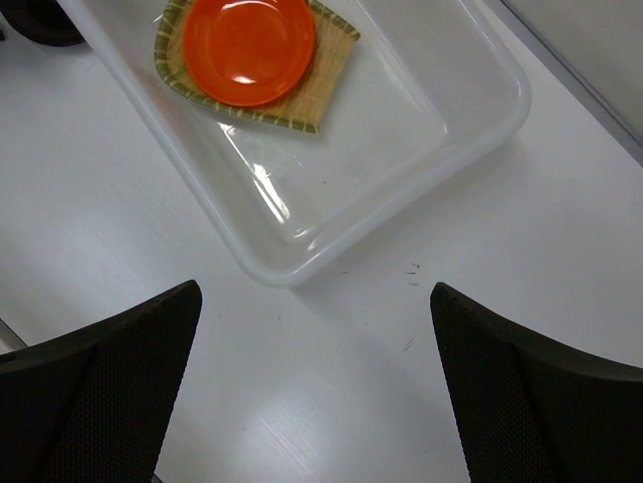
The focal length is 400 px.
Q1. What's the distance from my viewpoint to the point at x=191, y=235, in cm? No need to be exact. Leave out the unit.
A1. 48

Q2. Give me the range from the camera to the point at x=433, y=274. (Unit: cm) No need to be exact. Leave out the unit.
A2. 48

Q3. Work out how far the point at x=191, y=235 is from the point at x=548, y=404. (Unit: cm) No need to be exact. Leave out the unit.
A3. 46

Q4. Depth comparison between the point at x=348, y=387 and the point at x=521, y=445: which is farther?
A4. point at x=348, y=387

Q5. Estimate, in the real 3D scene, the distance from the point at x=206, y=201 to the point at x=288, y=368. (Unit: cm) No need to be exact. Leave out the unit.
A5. 24

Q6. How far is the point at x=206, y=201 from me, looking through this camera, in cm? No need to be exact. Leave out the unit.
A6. 35

